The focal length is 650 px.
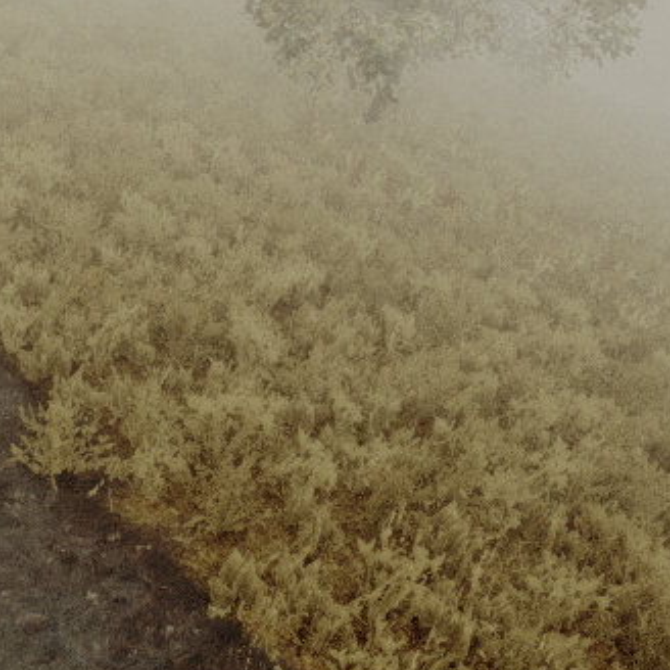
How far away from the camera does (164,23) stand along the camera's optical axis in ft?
46.5

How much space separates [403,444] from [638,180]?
50.6ft

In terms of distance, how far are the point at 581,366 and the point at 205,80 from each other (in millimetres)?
8332

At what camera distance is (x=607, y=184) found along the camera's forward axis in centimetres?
1509

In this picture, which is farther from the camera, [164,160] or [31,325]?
[164,160]

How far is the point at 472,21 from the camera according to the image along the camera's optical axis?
14984 mm

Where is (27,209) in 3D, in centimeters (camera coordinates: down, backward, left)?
(-128, -646, 305)

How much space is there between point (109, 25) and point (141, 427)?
36.6ft

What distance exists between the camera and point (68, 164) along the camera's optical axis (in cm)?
716

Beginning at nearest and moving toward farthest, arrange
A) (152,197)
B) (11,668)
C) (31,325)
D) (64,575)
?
1. (11,668)
2. (64,575)
3. (31,325)
4. (152,197)

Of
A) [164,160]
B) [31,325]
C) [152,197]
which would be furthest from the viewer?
[164,160]

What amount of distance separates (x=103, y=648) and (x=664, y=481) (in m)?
5.08

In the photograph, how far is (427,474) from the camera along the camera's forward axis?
558 centimetres

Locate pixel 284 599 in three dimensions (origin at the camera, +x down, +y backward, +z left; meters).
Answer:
(1.56, -4.27, 0.30)

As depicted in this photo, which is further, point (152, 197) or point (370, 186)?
point (370, 186)

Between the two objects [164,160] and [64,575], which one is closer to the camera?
[64,575]

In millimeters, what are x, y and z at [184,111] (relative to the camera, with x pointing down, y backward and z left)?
(-3819, -10676, 2536)

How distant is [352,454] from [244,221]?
165 inches

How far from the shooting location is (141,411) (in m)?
4.62

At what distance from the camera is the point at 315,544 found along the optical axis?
4.56m

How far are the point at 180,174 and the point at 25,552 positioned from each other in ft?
18.5

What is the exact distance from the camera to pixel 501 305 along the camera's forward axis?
8.18m
